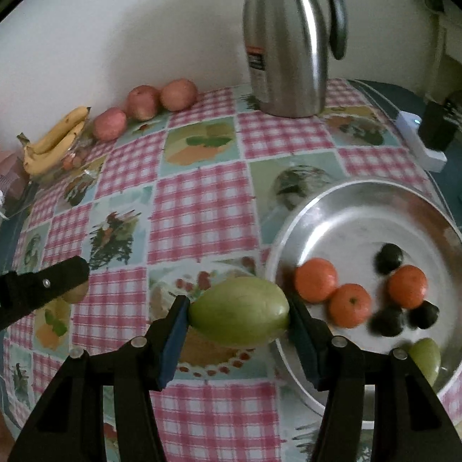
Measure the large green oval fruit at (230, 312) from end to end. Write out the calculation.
Physical size ≈ 4.9 cm
Edges: (188, 312), (289, 312)
Apparent size = 289 - 188 = 101 px
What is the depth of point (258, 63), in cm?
22.3
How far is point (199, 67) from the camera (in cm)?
32.1
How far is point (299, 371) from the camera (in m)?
0.134
